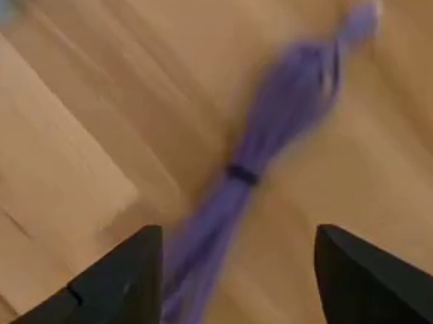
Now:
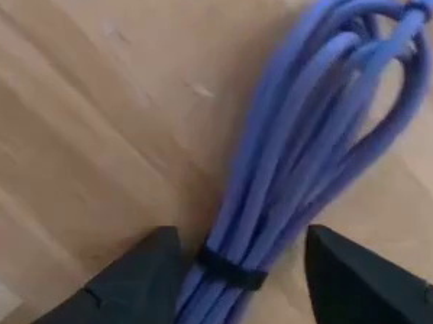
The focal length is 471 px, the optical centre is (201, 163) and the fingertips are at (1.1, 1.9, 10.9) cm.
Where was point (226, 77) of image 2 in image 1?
[243, 78]
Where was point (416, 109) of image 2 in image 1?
[339, 94]
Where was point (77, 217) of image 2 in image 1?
[170, 146]
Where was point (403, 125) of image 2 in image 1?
[334, 103]
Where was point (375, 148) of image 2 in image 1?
[320, 113]
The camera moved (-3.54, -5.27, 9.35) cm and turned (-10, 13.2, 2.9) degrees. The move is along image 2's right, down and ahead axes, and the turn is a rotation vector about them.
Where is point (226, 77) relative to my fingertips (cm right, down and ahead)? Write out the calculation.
In image 1: (243, 78)
Lens distortion: small
Corrected for the turn = (243, 78) rotated by (10, -13.2, -2.9) degrees = (126, -11)
Shift in x = 126 - 226 = -100 px
Pixels from centre = 126 - 201 = -75 px
Depth = (focal length * move right - pixels from centre * move ahead) / shift = (471 * (-3.54) - (-75) * 9.35) / (-100) = (-1667.34 - (-701.25)) / (-100) = -966.09 / (-100) = 9.7 cm
Right of the camera = (x - centre x) * depth / focal length = (226 - 201) * 9.7 / 471 = 0.5 cm
Down from the camera = (y - centre y) * depth / focal length = (77 - 163) * 9.7 / 471 = -1.8 cm
Offset = (right, down, depth) - fingertips = (0.5, -1.8, 9.7) - (1.1, 1.9, 10.9) = (-0.6, -3.7, -1.2) cm
Would closing now pinch that exact spot? no
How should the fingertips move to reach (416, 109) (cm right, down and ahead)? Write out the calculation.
In image 1: (339, 94)
Lens distortion: small
Corrected for the turn = (339, 94) rotated by (10, -13.2, -2.9) degrees = (224, 7)
Shift in x = 224 - 416 = -192 px
Pixels from centre = 224 - 201 = 23 px
Depth = (focal length * move right - pixels from centre * move ahead) / shift = (471 * (-3.54) - 23 * 9.35) / (-192) = (-1667.34 - 215.05) / (-192) = -1882.39 / (-192) = 9.8 cm
Right of the camera = (x - centre x) * depth / focal length = (416 - 201) * 9.8 / 471 = 4.5 cm
Down from the camera = (y - centre y) * depth / focal length = (109 - 163) * 9.8 / 471 = -1.1 cm
Offset = (right, down, depth) - fingertips = (4.5, -1.1, 9.8) - (1.1, 1.9, 10.9) = (3.4, -3.0, -1.1) cm
Would closing now pinch that exact spot? no
